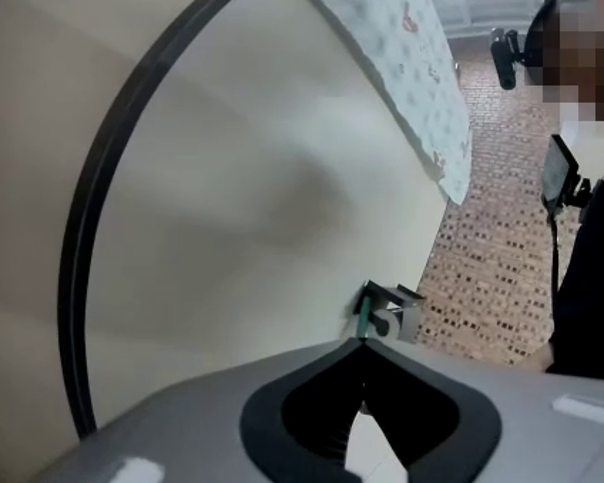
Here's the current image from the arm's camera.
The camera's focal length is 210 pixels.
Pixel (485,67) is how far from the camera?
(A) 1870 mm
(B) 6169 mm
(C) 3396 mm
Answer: A
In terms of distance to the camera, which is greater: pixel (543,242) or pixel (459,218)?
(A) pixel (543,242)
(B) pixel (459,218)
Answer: B
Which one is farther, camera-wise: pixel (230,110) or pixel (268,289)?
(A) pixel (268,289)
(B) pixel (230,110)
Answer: A
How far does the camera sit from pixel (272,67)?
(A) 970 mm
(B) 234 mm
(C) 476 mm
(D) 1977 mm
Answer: B
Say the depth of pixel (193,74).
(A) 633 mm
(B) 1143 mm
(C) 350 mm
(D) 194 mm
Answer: D
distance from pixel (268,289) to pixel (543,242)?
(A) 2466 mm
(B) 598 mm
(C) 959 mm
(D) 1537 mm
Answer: A
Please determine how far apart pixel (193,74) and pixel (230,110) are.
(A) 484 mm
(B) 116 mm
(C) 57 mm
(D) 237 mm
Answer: C
